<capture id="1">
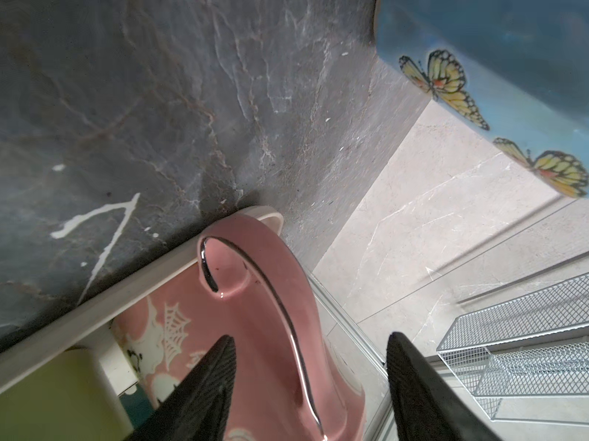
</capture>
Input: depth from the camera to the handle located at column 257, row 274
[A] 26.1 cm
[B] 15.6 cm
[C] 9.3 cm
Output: [C] 9.3 cm
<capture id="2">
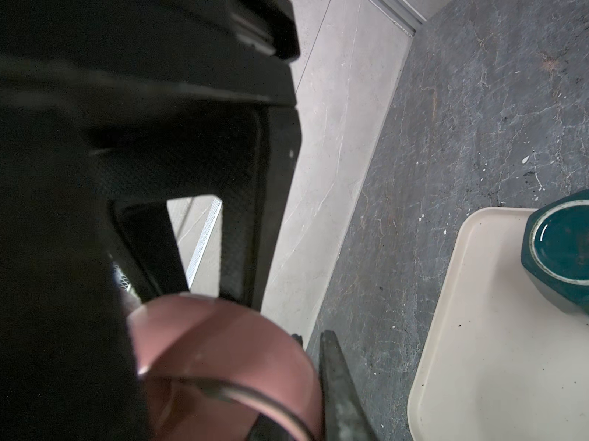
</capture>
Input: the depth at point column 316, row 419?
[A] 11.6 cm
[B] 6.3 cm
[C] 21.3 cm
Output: [B] 6.3 cm
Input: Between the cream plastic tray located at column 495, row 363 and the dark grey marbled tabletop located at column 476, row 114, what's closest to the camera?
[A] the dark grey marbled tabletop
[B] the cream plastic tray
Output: [B] the cream plastic tray
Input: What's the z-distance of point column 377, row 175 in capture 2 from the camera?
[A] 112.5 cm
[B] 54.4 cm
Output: [B] 54.4 cm
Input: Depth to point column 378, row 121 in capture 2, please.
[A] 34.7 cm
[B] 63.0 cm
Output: [B] 63.0 cm
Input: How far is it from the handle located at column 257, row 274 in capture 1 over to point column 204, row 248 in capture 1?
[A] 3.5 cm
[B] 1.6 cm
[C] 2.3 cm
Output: [A] 3.5 cm
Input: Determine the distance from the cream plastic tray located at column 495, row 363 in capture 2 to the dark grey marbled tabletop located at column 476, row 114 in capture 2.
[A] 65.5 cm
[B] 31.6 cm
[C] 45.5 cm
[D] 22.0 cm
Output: [B] 31.6 cm
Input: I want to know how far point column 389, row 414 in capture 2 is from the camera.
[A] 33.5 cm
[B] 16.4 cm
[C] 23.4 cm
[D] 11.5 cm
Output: [A] 33.5 cm
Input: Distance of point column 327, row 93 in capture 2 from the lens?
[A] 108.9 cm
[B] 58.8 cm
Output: [B] 58.8 cm
